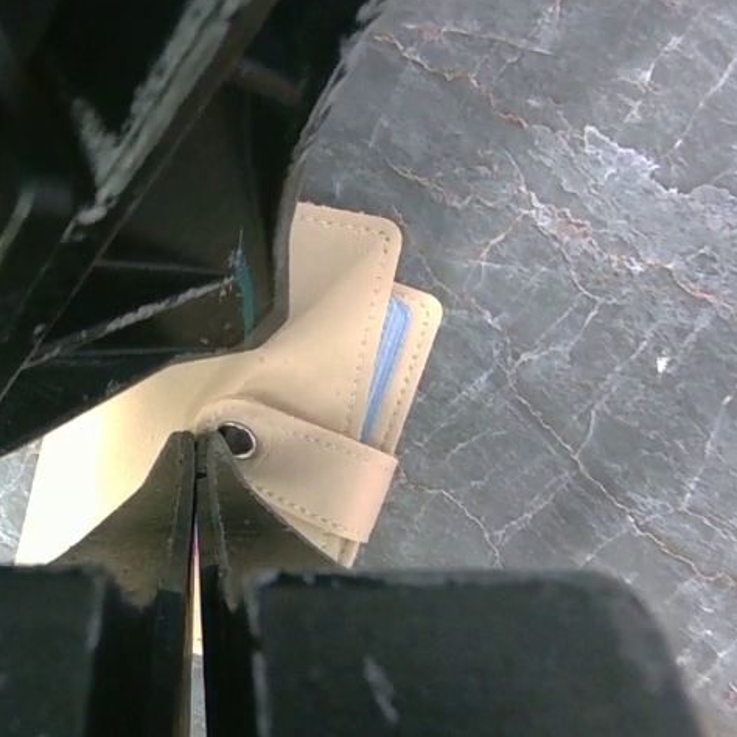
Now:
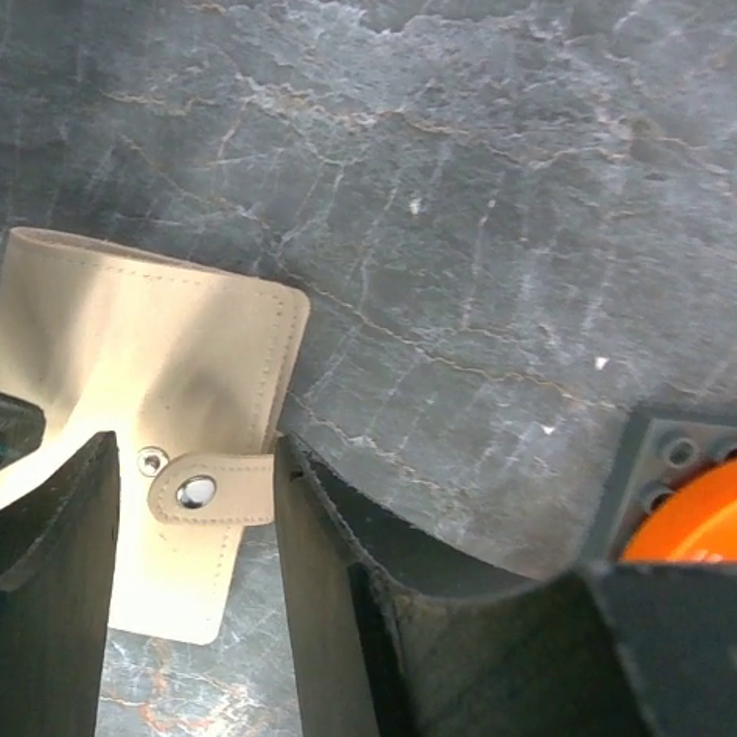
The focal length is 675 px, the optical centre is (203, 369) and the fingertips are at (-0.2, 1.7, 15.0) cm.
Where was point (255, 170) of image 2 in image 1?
[513, 281]
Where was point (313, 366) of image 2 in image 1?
[513, 501]
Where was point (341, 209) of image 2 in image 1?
[586, 345]
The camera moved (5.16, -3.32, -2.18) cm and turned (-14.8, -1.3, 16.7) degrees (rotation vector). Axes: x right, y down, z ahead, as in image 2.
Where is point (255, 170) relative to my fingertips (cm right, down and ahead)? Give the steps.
Match in image 1: (513, 281)
Lens distortion: small
Corrected for the turn = (513, 281) rotated by (14.8, 1.3, -16.7) degrees = (491, -7)
Parallax in x = 491 - 255 = 236 px
Pixels from centre = 491 - 203 = 288 px
Depth = (focal length * move right - pixels from centre * move ahead) / parallax = (675 * 5.16 - 288 * (-2.18)) / 236 = (3483 - (-627.84)) / 236 = 4110.84 / 236 = 17.4 cm
Right of the camera = (x - centre x) * depth / focal length = (255 - 203) * 17.4 / 675 = 1.3 cm
Down from the camera = (y - centre y) * depth / focal length = (170 - 369) * 17.4 / 675 = -5.1 cm
From the fingertips = (right, down, depth) - fingertips = (1.3, -5.1, 17.4) - (-0.2, 1.7, 15.0) = (1.5, -6.8, 2.4) cm
Is that point where the fingertips would close? no
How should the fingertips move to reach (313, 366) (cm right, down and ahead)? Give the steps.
Match in image 1: (513, 501)
Lens distortion: small
Corrected for the turn = (513, 501) rotated by (14.8, 1.3, -16.7) degrees = (532, 230)
Parallax in x = 532 - 313 = 219 px
Pixels from centre = 532 - 203 = 329 px
Depth = (focal length * move right - pixels from centre * move ahead) / parallax = (675 * 5.16 - 329 * (-2.18)) / 219 = (3483 - (-717.22)) / 219 = 4200.22 / 219 = 19.2 cm
Right of the camera = (x - centre x) * depth / focal length = (313 - 203) * 19.2 / 675 = 3.1 cm
Down from the camera = (y - centre y) * depth / focal length = (366 - 369) * 19.2 / 675 = -0.1 cm
From the fingertips = (right, down, depth) - fingertips = (3.1, -0.1, 19.2) - (-0.2, 1.7, 15.0) = (3.3, -1.8, 4.2) cm
Is that point where the fingertips would close? no
